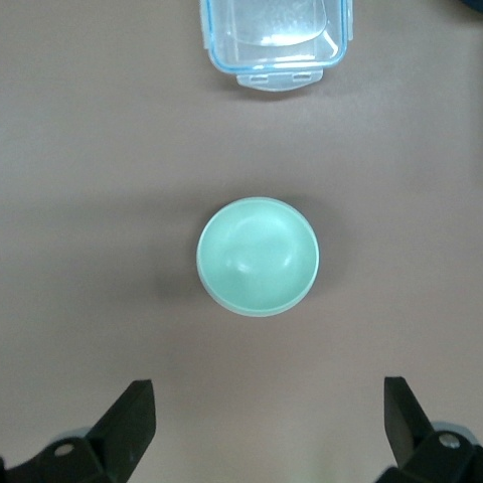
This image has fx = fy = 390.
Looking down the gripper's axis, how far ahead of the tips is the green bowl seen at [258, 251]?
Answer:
The green bowl: 0.307 m.
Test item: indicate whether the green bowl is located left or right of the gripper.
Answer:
Left for the green bowl.
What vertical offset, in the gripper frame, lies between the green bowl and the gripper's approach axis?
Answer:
0.015 m up relative to the gripper axis.
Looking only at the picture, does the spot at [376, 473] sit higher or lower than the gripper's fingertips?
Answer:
The spot at [376, 473] is lower in the picture.
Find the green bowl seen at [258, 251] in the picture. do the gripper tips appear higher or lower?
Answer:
The gripper tips are lower in the picture.
